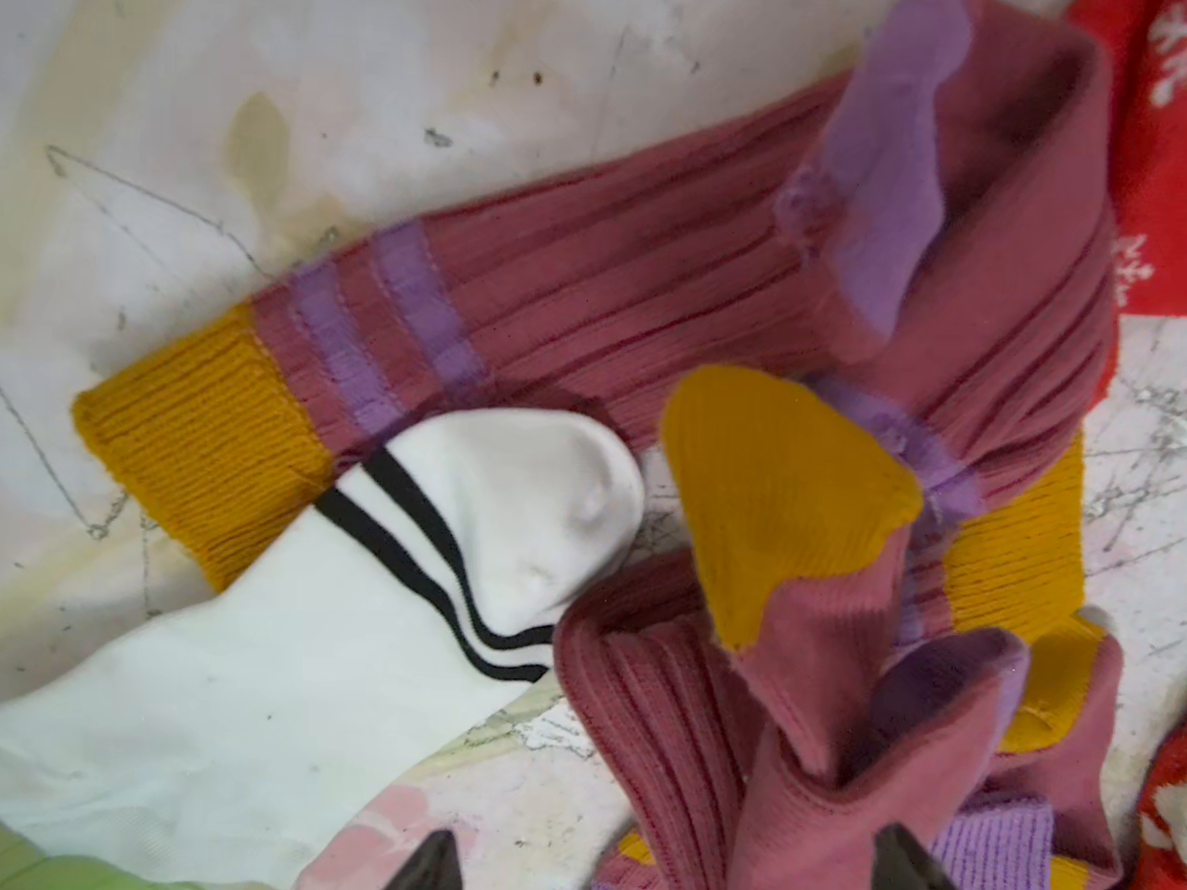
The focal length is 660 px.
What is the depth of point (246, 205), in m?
0.133
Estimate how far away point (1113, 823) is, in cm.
26.6
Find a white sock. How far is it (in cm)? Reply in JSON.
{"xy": [192, 760], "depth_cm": 17.7}
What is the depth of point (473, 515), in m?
0.152
